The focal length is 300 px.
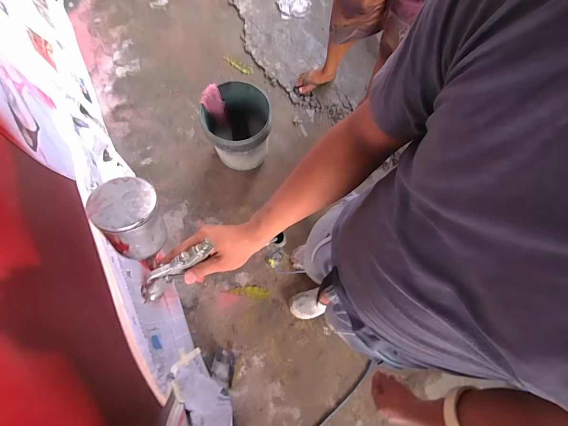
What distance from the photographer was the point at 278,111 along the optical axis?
5.606 ft

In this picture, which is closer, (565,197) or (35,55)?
(565,197)

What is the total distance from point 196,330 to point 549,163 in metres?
1.430

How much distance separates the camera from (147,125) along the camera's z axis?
167.2 cm

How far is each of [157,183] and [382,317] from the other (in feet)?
4.681

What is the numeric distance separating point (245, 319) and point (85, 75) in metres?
1.311

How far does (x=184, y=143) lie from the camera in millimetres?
1637

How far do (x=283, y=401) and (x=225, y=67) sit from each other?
5.904ft

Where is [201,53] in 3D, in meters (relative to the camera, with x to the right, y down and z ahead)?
(-0.498, -0.966, 1.838)

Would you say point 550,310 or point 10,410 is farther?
point 10,410

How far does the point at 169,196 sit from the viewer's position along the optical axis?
1.542 meters

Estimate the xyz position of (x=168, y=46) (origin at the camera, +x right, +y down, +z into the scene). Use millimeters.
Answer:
(-700, -1009, 1845)

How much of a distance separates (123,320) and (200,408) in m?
0.333

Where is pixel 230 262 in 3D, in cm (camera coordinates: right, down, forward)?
(-7.9, 7.3, 44.9)

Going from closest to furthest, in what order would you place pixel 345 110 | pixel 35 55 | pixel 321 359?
pixel 35 55
pixel 321 359
pixel 345 110

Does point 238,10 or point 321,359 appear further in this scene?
point 238,10

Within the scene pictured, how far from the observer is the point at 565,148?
7.23 inches

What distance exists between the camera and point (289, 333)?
4.528 ft

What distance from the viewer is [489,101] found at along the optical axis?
0.218 meters

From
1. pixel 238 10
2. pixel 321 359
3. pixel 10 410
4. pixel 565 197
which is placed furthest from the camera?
pixel 238 10

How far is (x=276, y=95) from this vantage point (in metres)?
1.743

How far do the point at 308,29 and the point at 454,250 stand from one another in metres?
2.044

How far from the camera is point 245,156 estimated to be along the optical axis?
148.3 centimetres
